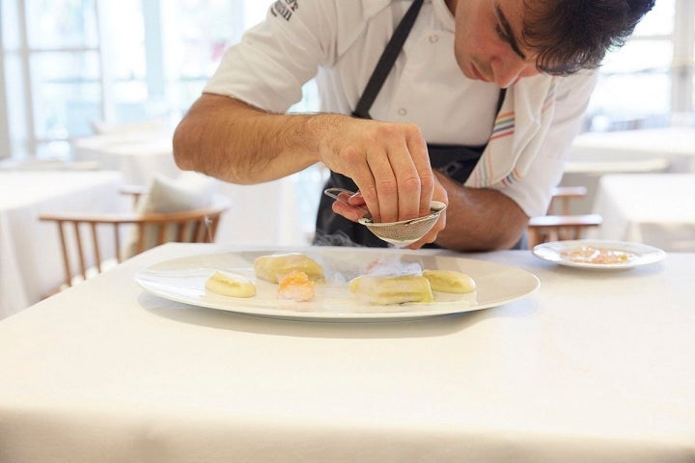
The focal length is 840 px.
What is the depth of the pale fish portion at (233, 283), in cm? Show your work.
Edges: (207, 279), (256, 292)
Physical size ≈ 6.1 cm
Apparent size = √((256 - 207)² + (292 - 279)²) = 51 px
Depth = focal length · physical size / apparent size = 840 · 6.1 / 51 = 100.5 cm
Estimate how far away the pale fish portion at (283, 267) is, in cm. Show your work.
Edges: (254, 269), (321, 265)
Physical size ≈ 8.7 cm
Apparent size = √((321 - 254)² + (269 - 265)²) = 67 px
Depth = focal length · physical size / apparent size = 840 · 8.7 / 67 = 109.1 cm
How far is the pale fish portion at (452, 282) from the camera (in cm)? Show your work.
Edges: (428, 281), (475, 283)
Physical size ≈ 5.8 cm
Apparent size = √((475 - 428)² + (283 - 281)²) = 47 px
Depth = focal length · physical size / apparent size = 840 · 5.8 / 47 = 103.7 cm
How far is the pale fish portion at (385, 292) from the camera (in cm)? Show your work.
Edges: (348, 290), (431, 290)
Physical size ≈ 9.6 cm
Apparent size = 431 - 348 = 83 px
Depth = focal length · physical size / apparent size = 840 · 9.6 / 83 = 97.2 cm
